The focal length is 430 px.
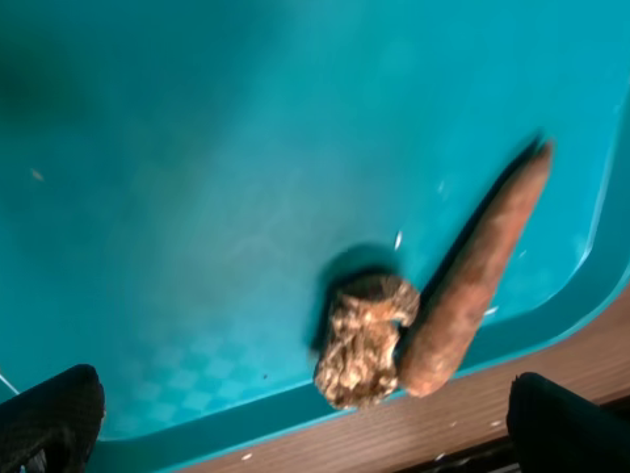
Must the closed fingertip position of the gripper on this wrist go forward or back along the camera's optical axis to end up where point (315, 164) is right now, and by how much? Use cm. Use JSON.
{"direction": "forward", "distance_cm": 5.8}

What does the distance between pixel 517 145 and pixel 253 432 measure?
7.04 inches

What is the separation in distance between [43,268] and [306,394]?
134mm

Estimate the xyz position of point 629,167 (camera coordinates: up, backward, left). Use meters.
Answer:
(0.029, -0.181, -0.133)

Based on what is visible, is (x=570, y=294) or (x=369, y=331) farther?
(x=570, y=294)

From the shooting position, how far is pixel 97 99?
12.5 centimetres

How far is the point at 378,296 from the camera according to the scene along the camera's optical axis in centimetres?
17.7

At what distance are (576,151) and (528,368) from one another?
14.2cm

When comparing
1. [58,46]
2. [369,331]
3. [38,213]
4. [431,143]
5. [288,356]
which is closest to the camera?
[58,46]

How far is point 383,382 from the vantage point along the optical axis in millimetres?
188

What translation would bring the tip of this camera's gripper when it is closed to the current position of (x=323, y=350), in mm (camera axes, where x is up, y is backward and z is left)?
(-16, -93, -6)

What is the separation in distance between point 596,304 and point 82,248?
0.236 meters

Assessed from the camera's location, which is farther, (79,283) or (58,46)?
(79,283)

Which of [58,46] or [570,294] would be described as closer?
[58,46]

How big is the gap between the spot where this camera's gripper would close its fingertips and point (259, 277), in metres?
0.084

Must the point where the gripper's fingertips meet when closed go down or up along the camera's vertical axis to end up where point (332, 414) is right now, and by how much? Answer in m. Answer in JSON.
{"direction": "down", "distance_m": 0.055}

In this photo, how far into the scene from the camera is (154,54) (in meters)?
0.123

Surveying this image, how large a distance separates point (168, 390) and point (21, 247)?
0.094 m

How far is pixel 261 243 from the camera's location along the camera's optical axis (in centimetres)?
16.6

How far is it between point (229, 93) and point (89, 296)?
0.094 meters

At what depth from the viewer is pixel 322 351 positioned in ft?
0.622

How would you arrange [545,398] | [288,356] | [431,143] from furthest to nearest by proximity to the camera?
[288,356]
[431,143]
[545,398]

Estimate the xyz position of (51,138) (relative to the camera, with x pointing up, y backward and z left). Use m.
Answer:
(0.030, -0.128, 0.080)

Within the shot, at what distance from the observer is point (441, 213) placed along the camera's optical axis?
178 mm

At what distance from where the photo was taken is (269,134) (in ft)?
0.470

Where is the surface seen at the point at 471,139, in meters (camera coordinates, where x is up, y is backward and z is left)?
(0.037, -0.163, -0.059)

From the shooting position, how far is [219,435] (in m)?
0.212
